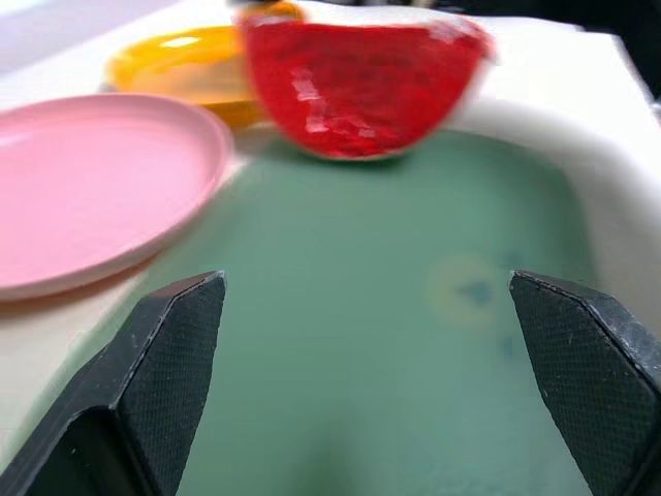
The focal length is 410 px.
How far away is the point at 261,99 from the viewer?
27.6 centimetres

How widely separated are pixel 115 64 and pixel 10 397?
0.32 m

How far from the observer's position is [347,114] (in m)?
0.26

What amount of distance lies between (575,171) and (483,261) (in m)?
0.13

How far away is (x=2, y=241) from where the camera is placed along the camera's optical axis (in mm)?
219

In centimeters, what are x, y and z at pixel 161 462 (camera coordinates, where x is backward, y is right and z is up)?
(-6.5, -2.7, -3.4)

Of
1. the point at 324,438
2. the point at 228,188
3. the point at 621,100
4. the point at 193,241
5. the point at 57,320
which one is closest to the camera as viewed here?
the point at 324,438

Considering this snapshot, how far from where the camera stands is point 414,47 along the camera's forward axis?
23.9cm

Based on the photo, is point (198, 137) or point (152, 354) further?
point (198, 137)

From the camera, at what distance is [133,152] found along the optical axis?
0.29 metres

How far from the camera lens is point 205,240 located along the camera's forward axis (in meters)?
0.23

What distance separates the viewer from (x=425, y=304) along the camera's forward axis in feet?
0.63

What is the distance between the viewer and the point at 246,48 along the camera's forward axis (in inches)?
10.59

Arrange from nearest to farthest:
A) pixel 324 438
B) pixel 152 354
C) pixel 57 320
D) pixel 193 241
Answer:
pixel 152 354 → pixel 324 438 → pixel 57 320 → pixel 193 241

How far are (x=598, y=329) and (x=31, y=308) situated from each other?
226 millimetres

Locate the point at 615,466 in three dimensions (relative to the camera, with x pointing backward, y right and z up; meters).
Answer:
(-0.064, 0.045, -0.035)

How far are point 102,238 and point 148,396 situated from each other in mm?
190

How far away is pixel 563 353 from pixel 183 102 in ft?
0.97

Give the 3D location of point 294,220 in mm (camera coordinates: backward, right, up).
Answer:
(-239, -21, 17)

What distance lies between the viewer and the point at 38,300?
0.644ft

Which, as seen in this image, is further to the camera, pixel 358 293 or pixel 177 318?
pixel 358 293

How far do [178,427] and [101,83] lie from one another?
42.1 centimetres

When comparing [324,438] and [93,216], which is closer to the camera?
[324,438]
